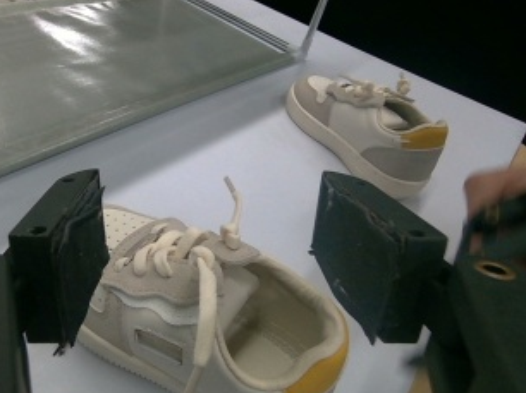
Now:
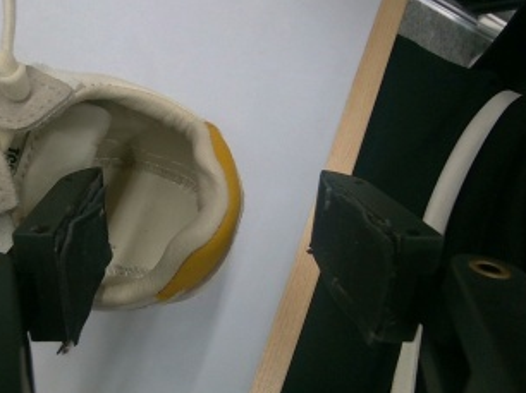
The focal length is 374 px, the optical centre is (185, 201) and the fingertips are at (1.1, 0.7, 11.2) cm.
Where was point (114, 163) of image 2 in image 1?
[242, 323]
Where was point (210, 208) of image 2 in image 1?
[332, 337]
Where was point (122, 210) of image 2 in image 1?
[242, 353]
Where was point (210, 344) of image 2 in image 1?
out of view
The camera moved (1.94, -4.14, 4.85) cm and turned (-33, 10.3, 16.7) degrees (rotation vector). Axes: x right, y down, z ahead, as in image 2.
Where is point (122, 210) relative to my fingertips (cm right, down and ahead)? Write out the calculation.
Match in image 1: (242, 353)
Lens distortion: small
With the camera's turn undone = (242, 353) rotated by (33, -10.3, -16.7) degrees = (180, 119)
Disparity in y = 119 - 210 = -91 px
Pixels from centre = 119 - 201 = -82 px
Depth = (focal length * move down - pixels from centre * move ahead) / disparity = (374 * (-4.14) - (-82) * 4.85) / (-91) = (-1548.36 - (-397.7)) / (-91) = -1150.66 / (-91) = 12.6 cm
Right of the camera = (x - centre x) * depth / focal length = (122 - 185) * 12.6 / 374 = -2.1 cm
Down from the camera = (y - centre y) * depth / focal length = (210 - 201) * 12.6 / 374 = 0.3 cm
From the fingertips = (right, down, depth) - fingertips = (-2.1, 0.3, 12.6) - (1.1, 0.7, 11.2) = (-3.2, -0.4, 1.4) cm
Would closing now pinch that exact spot? maybe
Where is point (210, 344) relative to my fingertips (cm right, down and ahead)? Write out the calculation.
Match in image 1: out of view, so can't triangulate
Depth by eye: about 14.9 cm
Right of the camera = (x - centre x) * depth / focal length = (210 - 185) * 14.9 / 374 = 1.0 cm
Down from the camera = (y - centre y) * depth / focal length = (344 - 201) * 14.9 / 374 = 5.7 cm
From the fingertips = (right, down, depth) - fingertips = (1.0, 5.7, 14.9) - (1.1, 0.7, 11.2) = (-0.1, 5.0, 3.7) cm
Would closing now pinch that exact spot? no
